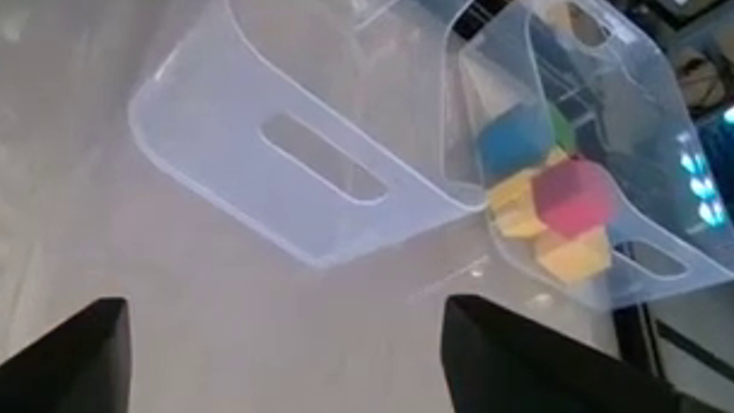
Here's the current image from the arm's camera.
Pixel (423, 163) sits 47.7 centimeters from the camera.
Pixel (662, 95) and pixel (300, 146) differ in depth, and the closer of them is pixel (300, 146).
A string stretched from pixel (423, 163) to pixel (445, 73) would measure 10.0 centimeters.
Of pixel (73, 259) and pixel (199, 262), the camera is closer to pixel (73, 259).
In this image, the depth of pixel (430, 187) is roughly 31.1 centimeters.
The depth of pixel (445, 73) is 55.1 centimeters.
